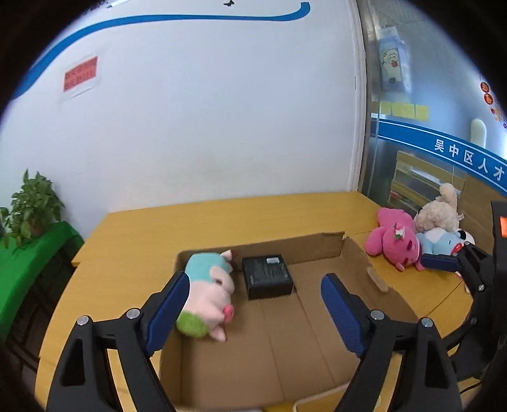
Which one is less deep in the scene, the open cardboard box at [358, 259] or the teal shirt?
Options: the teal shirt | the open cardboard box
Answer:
the teal shirt
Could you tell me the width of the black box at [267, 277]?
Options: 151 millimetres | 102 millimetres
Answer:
102 millimetres
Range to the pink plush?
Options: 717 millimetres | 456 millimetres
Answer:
456 millimetres
